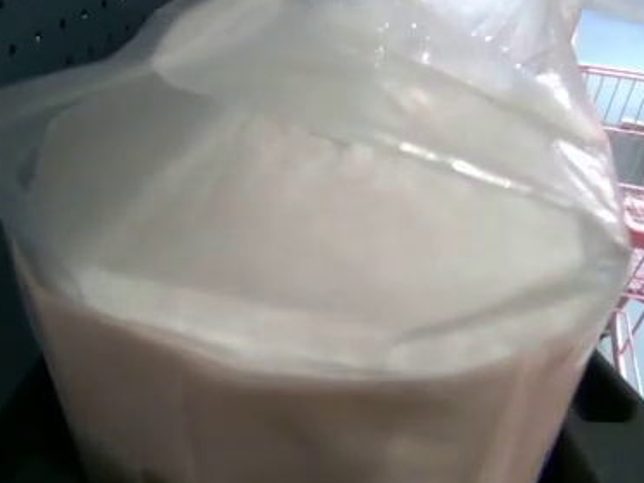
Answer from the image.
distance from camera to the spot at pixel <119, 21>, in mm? The camera sees the spot at pixel <119, 21> at a depth of 443 mm.
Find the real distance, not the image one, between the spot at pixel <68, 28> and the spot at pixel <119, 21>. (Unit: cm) distance from the spot at pixel <68, 28> to the spot at pixel <119, 21> is roughly 6.6 cm
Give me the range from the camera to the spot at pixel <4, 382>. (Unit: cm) The distance between the lens and the spot at pixel <4, 382> is 25.6 cm.
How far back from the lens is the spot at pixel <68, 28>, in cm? From where the picture was taken, the spot at pixel <68, 28> is about 38.5 cm away.
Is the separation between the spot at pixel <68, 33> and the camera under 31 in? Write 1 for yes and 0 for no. 1
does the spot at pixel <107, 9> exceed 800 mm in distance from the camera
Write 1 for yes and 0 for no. 0
